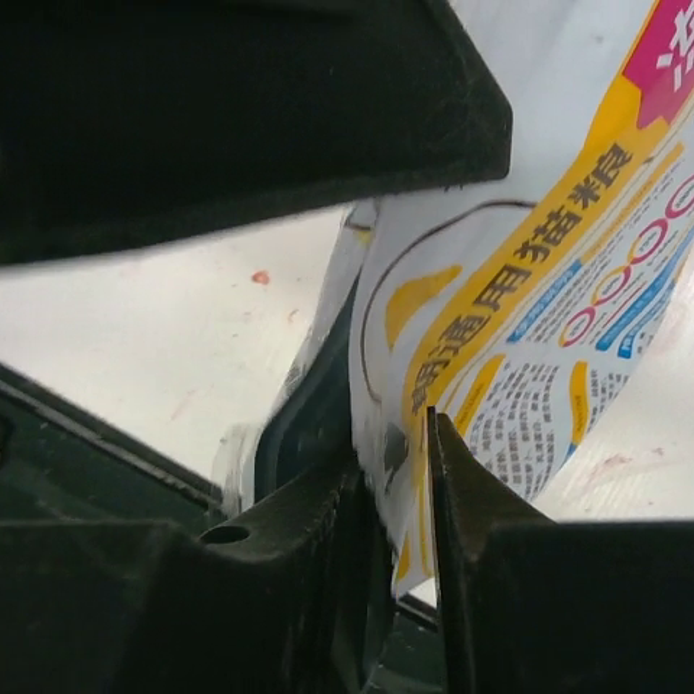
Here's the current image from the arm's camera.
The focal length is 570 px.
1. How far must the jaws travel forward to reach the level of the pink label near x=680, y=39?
0.046 metres.
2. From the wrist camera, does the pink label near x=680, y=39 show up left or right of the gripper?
Right.
